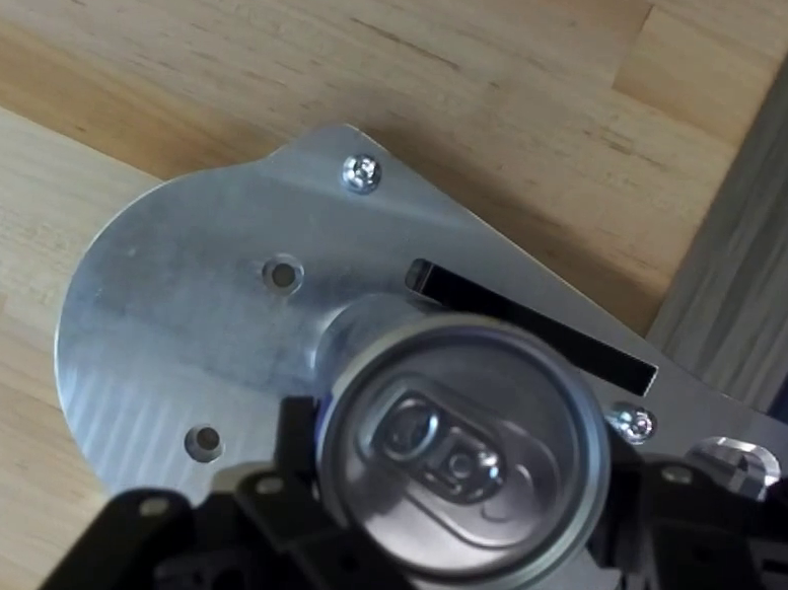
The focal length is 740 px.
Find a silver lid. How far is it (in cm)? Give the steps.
Position in the image: (461, 451)
Edge pixels: (362, 352), (575, 551)
Apparent span = sqrt((575 - 362)^2 + (551 - 352)^2) = 291 px
True span ≈ 5.8 cm
Distance = focal length * true span / apparent span = 740 * 5.8 / 291 = 14.7 cm
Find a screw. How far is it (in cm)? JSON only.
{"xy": [362, 172], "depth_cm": 27.0}
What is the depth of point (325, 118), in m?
0.291
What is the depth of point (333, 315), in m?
0.277
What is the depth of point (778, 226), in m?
0.992
